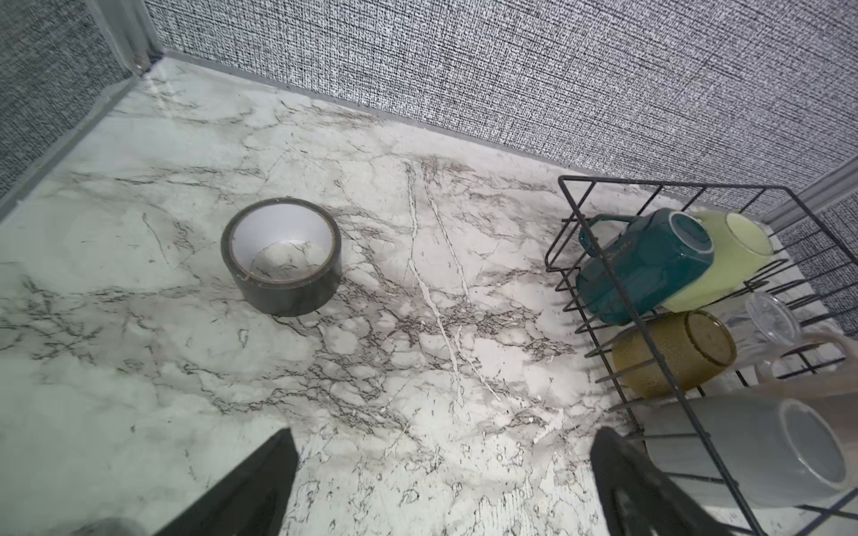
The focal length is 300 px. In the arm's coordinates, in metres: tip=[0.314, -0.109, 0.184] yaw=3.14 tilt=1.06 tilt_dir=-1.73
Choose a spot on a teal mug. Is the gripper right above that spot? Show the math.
Teal mug: pixel (659, 253)
Spot straight below the gripper: (376, 470)
Gap right in the image ~ 0.228 m
Gap up in the image ~ 0.156 m
Image right, in the arm's axes = (cos(yaw), sin(yaw)) = (cos(3.14), sin(3.14)) = (-1.000, 0.002)
Image up, in the arm's axes = (-sin(yaw), cos(yaw)) = (-0.002, -1.000)
Move = gap right * image right + gap up * image up = 0.228 * (-1.000, 0.002) + 0.156 * (-0.002, -1.000) = (-0.228, -0.156) m
New position = tip + move = (0.314, -0.109) + (-0.228, -0.156) = (0.086, -0.265) m
Distance to move = sqrt((-0.228)**2 + (-0.156)**2) = 0.276 m
Lined up (within 0.02 m)? 0.276 >= 0.02, so no
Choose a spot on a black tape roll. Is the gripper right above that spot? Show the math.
Black tape roll: pixel (278, 220)
Spot straight below the gripper: (376, 470)
Gap right in the image ~ -0.118 m
Gap up in the image ~ 0.192 m
Image right, in the arm's axes = (cos(yaw), sin(yaw)) = (cos(3.14), sin(3.14)) = (-1.000, 0.002)
Image up, in the arm's axes = (-sin(yaw), cos(yaw)) = (-0.002, -1.000)
Move = gap right * image right + gap up * image up = -0.118 * (-1.000, 0.002) + 0.192 * (-0.002, -1.000) = (0.118, -0.192) m
New position = tip + move = (0.314, -0.109) + (0.118, -0.192) = (0.432, -0.301) m
Distance to move = sqrt(0.118**2 + (-0.192)**2) = 0.225 m
Lined up (within 0.02 m)? 0.225 >= 0.02, so no
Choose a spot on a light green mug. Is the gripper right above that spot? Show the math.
Light green mug: pixel (740, 239)
Spot straight below the gripper: (376, 470)
Gap right in the image ~ 0.338 m
Gap up in the image ~ 0.188 m
Image right, in the arm's axes = (cos(yaw), sin(yaw)) = (cos(3.14), sin(3.14)) = (-1.000, 0.002)
Image up, in the arm's axes = (-sin(yaw), cos(yaw)) = (-0.002, -1.000)
Move = gap right * image right + gap up * image up = 0.338 * (-1.000, 0.002) + 0.188 * (-0.002, -1.000) = (-0.338, -0.187) m
New position = tip + move = (0.314, -0.109) + (-0.338, -0.187) = (-0.024, -0.296) m
Distance to move = sqrt((-0.338)**2 + (-0.187)**2) = 0.386 m
Lined up (within 0.02 m)? 0.386 >= 0.02, so no
